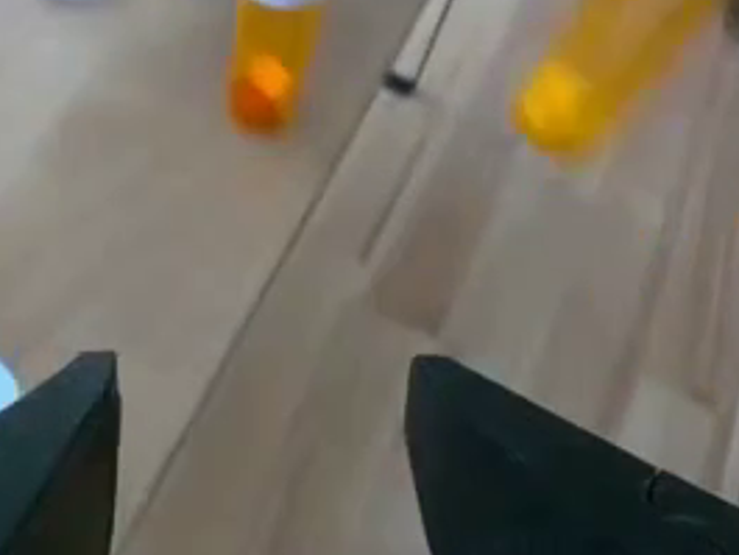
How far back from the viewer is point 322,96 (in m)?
0.290

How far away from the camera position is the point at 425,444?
104mm

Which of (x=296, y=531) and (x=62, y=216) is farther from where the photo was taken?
(x=296, y=531)

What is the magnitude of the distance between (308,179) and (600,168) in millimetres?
271

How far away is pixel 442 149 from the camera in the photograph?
19.15 inches

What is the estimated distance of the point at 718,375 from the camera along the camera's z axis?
1.483 feet

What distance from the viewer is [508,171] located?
19.22 inches

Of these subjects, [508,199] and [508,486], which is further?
[508,199]

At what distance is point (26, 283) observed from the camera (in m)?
0.232

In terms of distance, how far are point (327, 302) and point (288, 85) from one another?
0.173 metres

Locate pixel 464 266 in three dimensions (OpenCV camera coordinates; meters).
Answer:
(0.043, -0.006, 0.452)

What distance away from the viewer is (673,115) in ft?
1.757

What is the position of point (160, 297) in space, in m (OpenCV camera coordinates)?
(-0.057, 0.005, 0.240)

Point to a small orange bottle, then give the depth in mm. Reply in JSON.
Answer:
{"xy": [271, 18], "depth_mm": 239}

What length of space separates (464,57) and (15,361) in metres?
0.367

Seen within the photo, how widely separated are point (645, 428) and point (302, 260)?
0.552ft

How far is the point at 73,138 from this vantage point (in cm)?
25.9
